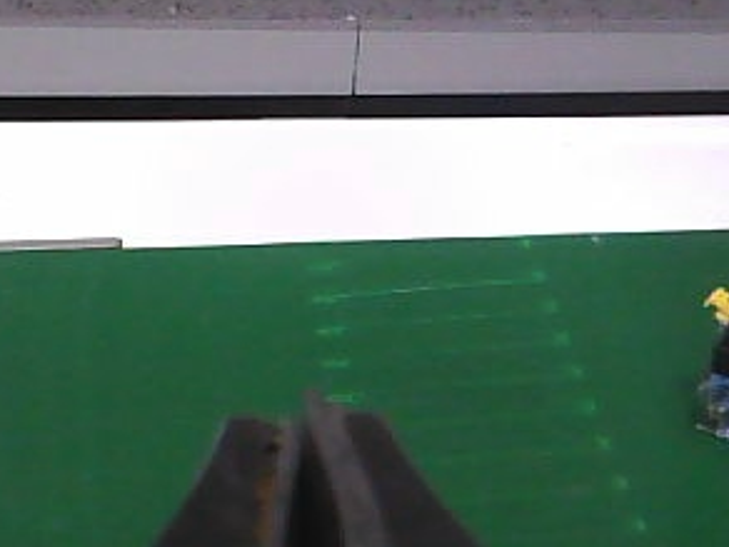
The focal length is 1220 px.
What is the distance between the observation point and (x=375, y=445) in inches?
4.38

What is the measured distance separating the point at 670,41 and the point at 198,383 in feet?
1.139

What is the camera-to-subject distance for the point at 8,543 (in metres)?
0.321

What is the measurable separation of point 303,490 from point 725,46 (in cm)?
55.0

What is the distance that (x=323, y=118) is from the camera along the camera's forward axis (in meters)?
0.614

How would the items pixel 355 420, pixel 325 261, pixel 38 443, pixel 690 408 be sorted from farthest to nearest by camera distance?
pixel 325 261, pixel 690 408, pixel 38 443, pixel 355 420

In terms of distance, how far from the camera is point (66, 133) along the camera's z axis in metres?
0.589

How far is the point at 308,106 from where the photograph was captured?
2.027ft

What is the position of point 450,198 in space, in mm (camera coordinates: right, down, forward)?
(40, -35, 568)

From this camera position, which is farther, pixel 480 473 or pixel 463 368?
pixel 463 368

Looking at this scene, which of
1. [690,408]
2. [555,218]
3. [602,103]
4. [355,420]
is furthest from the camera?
[602,103]

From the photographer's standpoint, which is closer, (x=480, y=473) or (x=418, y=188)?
(x=480, y=473)

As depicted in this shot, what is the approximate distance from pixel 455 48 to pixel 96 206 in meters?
0.193

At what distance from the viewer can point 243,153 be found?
0.586 meters

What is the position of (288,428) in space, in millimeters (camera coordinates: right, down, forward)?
(-7, 15, 116)

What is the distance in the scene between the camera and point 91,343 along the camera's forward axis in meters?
0.381

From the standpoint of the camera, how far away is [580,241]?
1.429 ft

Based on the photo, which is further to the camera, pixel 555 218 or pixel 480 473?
pixel 555 218

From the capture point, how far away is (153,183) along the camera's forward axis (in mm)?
562

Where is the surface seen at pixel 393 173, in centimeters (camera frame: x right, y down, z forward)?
(1.4, -4.7, 58.1)

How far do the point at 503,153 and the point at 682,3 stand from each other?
0.360 ft

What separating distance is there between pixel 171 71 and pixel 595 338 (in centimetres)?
28.7

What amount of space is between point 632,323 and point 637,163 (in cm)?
21.1
